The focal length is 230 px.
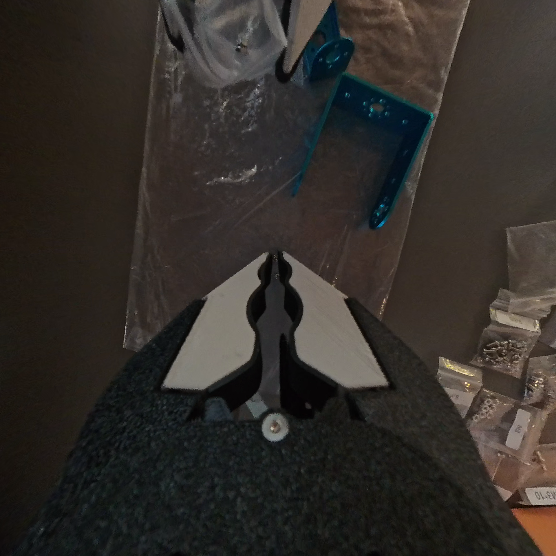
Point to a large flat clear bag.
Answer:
(225, 195)

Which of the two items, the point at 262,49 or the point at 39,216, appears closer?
the point at 262,49

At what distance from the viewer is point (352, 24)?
139mm

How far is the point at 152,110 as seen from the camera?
0.142 m

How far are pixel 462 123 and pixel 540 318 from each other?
0.149 meters

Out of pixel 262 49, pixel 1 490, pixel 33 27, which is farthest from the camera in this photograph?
pixel 1 490

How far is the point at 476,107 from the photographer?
0.148m

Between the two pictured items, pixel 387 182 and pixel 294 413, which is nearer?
pixel 387 182

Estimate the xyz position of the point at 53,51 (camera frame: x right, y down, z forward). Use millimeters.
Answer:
(-130, -132, 135)

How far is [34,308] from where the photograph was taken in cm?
15.6

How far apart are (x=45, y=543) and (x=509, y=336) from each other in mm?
247

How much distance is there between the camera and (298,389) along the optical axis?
2.94 inches

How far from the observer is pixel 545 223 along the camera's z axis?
15.8 centimetres

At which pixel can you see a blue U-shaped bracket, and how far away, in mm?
[407, 145], 142 mm

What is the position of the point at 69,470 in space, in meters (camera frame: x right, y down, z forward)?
(-0.043, 0.040, 0.049)

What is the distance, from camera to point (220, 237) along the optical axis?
15.4cm

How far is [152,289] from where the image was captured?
157 mm

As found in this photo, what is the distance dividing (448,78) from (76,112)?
22.9 cm

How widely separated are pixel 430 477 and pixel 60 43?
25.0 cm
